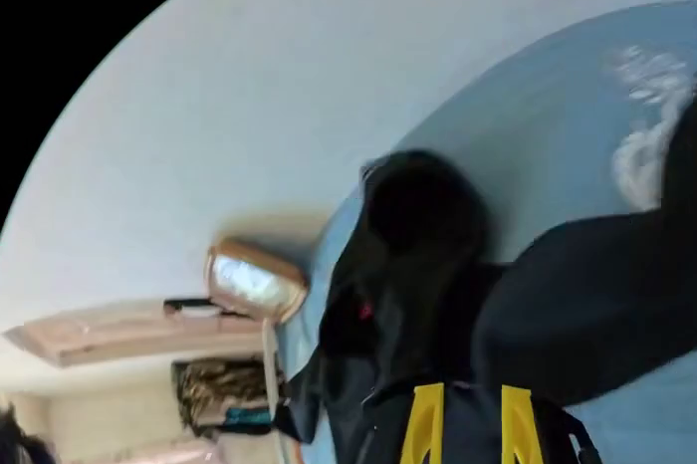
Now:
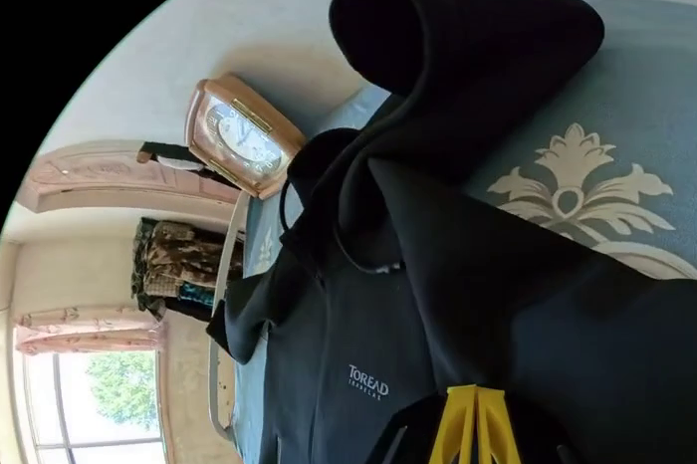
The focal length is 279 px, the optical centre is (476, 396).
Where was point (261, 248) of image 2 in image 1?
[296, 356]
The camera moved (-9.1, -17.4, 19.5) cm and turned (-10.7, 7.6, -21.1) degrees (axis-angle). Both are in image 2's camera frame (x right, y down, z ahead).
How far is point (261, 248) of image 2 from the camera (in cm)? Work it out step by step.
Same point in image 1: (296, 356)
Lens distortion: too large to triangulate
Depth ≈ 47.1 cm
